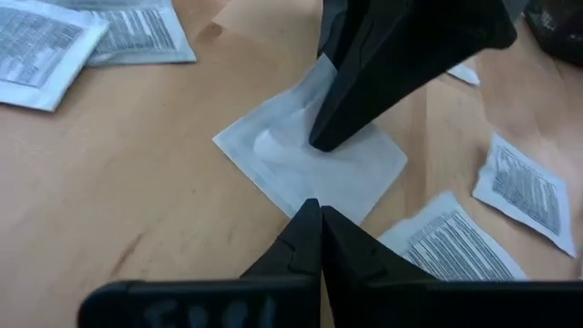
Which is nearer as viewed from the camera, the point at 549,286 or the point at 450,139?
the point at 549,286

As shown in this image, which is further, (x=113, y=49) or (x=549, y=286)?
(x=113, y=49)

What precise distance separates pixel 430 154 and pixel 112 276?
0.466ft

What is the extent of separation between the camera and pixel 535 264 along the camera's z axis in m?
0.130

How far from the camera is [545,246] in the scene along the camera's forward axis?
0.138 metres

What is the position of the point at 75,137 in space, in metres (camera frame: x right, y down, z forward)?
(-0.076, -0.010, 0.101)

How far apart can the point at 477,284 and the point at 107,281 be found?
3.56 inches

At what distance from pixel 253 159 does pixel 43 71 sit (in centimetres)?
8.3

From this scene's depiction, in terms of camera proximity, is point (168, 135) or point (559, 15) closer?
point (168, 135)

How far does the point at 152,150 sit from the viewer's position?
0.350 ft

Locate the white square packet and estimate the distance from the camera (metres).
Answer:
[310,159], 0.125 metres

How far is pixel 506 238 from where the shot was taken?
134 millimetres

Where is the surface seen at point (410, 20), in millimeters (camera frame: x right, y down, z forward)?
(37, -46, 93)

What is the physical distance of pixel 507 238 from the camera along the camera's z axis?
0.134 m

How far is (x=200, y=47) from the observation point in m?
0.141

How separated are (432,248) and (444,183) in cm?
3.6

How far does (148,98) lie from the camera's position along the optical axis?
0.118 m

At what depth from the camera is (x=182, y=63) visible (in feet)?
0.435
